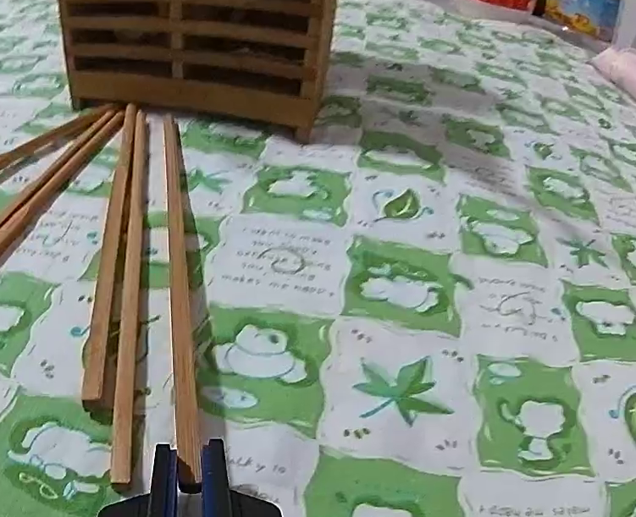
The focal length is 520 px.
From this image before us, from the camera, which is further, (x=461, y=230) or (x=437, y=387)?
(x=461, y=230)

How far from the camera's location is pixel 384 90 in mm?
330

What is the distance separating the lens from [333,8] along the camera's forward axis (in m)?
0.253

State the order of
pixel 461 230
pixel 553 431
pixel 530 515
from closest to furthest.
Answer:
1. pixel 530 515
2. pixel 553 431
3. pixel 461 230

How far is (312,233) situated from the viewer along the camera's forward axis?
205 mm

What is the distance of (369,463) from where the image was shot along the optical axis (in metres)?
0.135

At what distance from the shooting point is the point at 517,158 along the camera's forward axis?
288 mm

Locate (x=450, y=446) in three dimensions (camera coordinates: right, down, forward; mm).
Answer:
(41, 53, 143)

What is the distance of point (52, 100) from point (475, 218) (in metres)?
0.248

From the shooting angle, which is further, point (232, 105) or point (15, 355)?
point (232, 105)

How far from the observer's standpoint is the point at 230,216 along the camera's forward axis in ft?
0.683

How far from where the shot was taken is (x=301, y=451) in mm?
135

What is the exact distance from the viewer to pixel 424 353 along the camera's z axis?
0.167 meters

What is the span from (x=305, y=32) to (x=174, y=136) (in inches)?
3.30

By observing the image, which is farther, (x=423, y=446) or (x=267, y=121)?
(x=267, y=121)

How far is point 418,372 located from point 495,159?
0.546 feet

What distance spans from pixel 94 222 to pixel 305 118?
0.120 m

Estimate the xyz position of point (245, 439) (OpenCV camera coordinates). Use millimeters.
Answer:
(-19, 49, 135)

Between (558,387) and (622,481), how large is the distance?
0.040 metres

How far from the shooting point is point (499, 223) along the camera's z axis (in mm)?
232

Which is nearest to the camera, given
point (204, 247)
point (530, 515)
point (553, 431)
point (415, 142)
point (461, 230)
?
point (530, 515)

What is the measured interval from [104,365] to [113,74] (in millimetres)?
183

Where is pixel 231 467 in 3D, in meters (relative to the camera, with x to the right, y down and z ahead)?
(-0.021, 0.055, 0.128)
